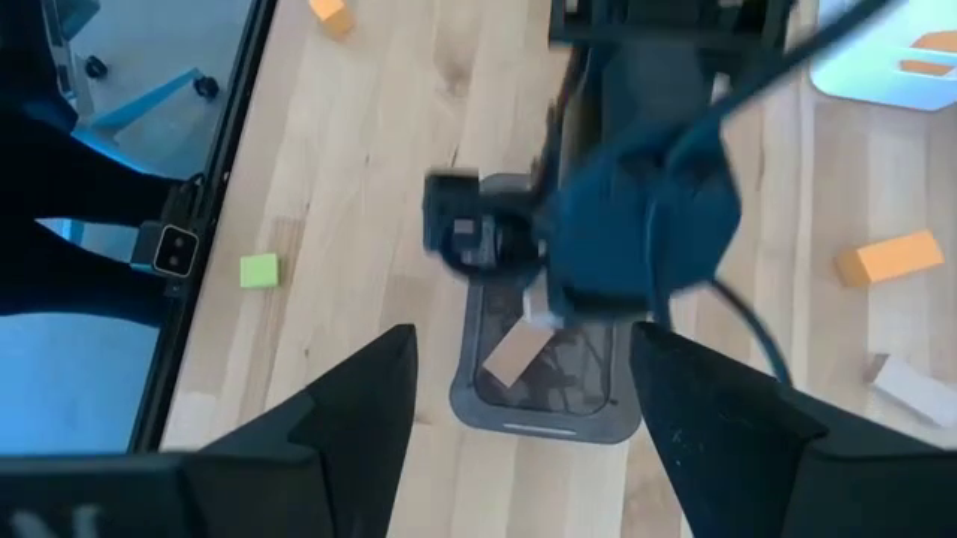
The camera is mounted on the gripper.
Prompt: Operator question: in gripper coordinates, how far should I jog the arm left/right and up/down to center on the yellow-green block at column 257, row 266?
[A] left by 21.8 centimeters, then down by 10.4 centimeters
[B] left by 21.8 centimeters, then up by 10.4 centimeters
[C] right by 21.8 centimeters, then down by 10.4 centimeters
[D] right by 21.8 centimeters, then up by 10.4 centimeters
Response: A

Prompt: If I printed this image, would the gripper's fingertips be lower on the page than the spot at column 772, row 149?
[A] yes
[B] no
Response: A

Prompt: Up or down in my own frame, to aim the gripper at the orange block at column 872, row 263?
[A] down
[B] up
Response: A

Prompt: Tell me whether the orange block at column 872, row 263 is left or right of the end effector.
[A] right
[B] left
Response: A

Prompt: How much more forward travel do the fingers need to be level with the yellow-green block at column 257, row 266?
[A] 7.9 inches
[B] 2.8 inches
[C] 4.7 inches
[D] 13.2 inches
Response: D

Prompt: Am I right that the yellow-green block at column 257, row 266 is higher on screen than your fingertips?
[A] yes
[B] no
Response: A

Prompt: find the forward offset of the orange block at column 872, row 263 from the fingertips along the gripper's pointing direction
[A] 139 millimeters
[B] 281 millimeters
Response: B

